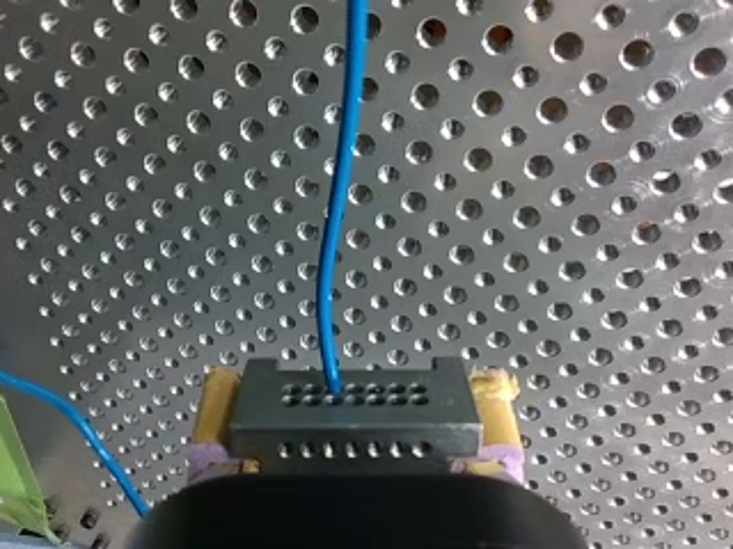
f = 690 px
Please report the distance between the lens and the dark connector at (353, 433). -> 11.2 cm.
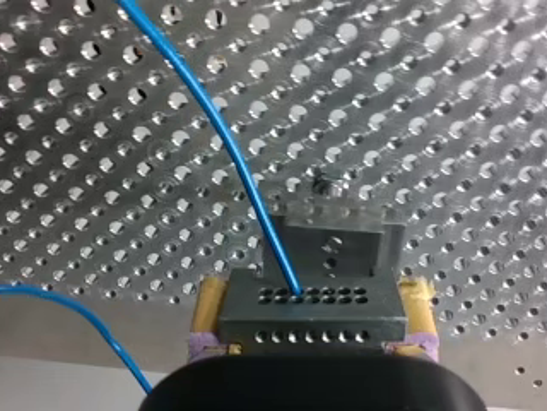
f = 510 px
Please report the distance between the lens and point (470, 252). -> 28.4 cm.
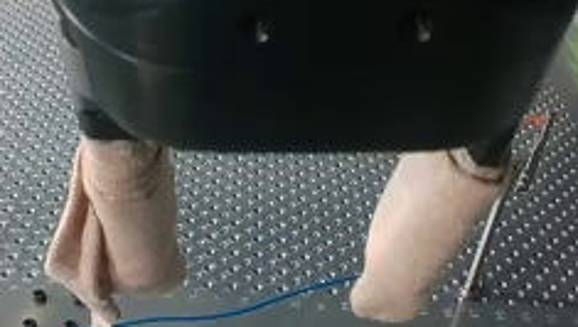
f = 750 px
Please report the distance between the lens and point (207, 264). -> 60.4 cm.
